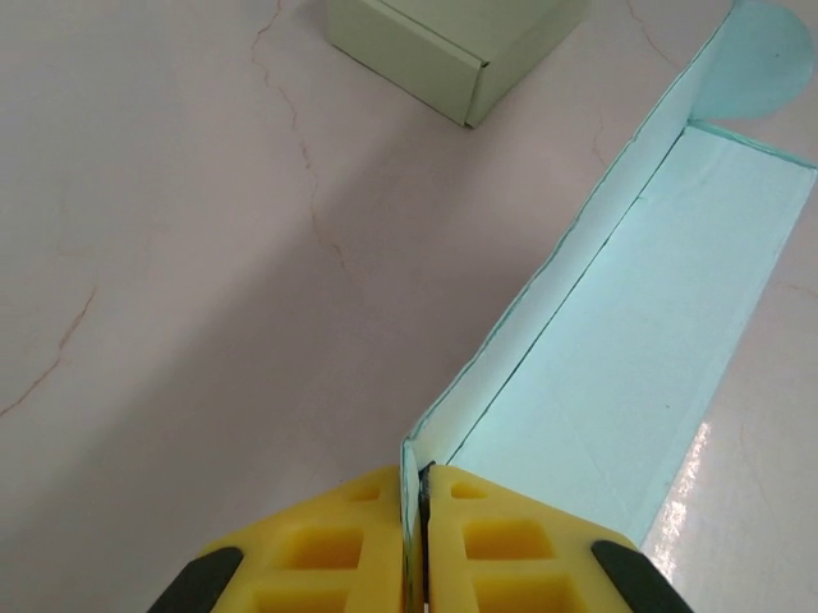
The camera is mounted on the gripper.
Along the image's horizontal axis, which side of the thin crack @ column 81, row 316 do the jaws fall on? Right
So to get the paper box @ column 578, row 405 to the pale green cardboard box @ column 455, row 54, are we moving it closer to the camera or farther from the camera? Farther
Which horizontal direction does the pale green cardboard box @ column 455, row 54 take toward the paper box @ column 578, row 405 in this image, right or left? Right
